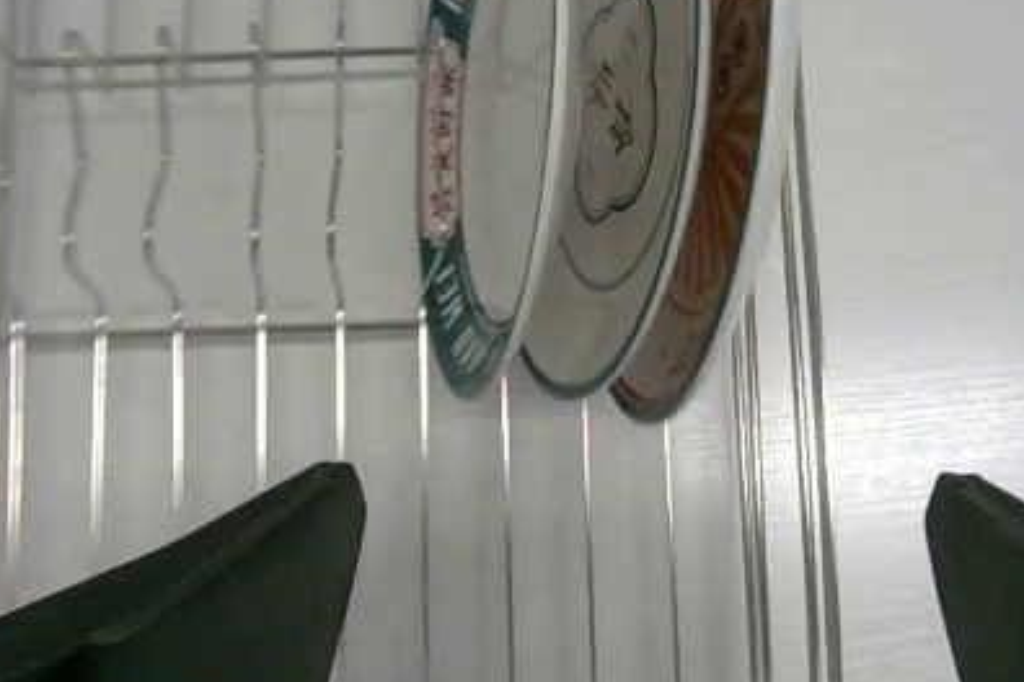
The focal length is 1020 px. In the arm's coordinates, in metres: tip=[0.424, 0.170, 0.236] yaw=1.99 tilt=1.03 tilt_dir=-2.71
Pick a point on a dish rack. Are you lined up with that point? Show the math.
Dish rack: at (174, 55)
Spot straight below the gripper: (649, 515)
Offset right in the image ≈ -0.187 m
Offset up in the image ≈ 0.178 m
Image right, in the arm's axes = (cos(yaw), sin(yaw)) = (cos(1.99), sin(1.99)) = (-0.407, 0.913)
Image up, in the arm's axes = (-sin(yaw), cos(yaw)) = (-0.913, -0.407)
Move = offset right × image right + offset up × image up = -0.187 × (-0.407, 0.913) + 0.178 × (-0.913, -0.407) = (-0.086, -0.243) m
Goal = tip + move = (0.424, 0.170) + (-0.086, -0.243) = (0.338, -0.073) m
Length of the move = √((-0.086)² + (-0.243)²) = 0.258 m
Lined up (within 0.02 m)? 0.258 ≥ 0.02, so no
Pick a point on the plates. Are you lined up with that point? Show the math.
Plates: at (598, 104)
Spot straight below the gripper: (649, 515)
Offset right in the image ≈ -0.015 m
Offset up in the image ≈ 0.130 m
Image right, in the arm's axes = (cos(yaw), sin(yaw)) = (cos(1.99), sin(1.99)) = (-0.407, 0.913)
Image up, in the arm's axes = (-sin(yaw), cos(yaw)) = (-0.913, -0.407)
Move = offset right × image right + offset up × image up = -0.015 × (-0.407, 0.913) + 0.130 × (-0.913, -0.407) = (-0.113, -0.067) m
Goal = tip + move = (0.424, 0.170) + (-0.113, -0.067) = (0.311, 0.103) m
Length of the move = √((-0.113)² + (-0.067)²) = 0.131 m
Lined up (within 0.02 m)? 0.131 ≥ 0.02, so no
